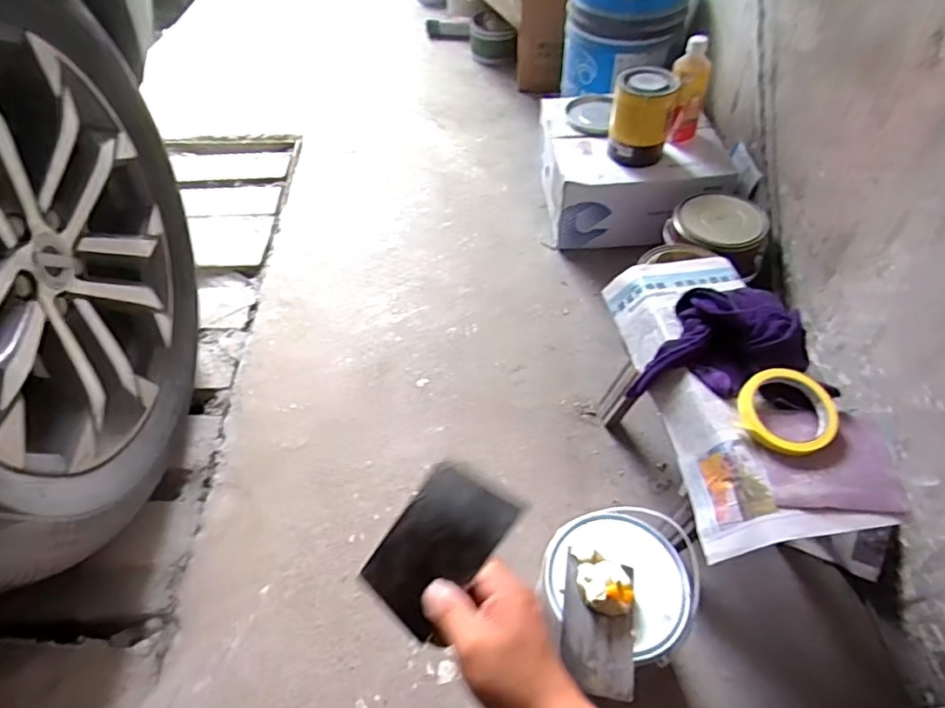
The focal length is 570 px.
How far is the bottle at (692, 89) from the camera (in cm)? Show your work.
Endpoints: (693, 35), (687, 142)
Actual size ≈ 20.4 cm
Size in the image = √((693 − 687)² + (142 − 35)²) = 107 px
Distance from the camera = focal length × actual size / size in the image = 570 × 20.4 / 107 = 108.7 cm
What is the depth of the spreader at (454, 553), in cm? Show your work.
Endpoints: (487, 481), (398, 620)
Actual size ≈ 12.1 cm
Size in the image = √((487 − 398)² + (620 − 481)²) = 165 px
Distance from the camera = focal length × actual size / size in the image = 570 × 12.1 / 165 = 41.8 cm
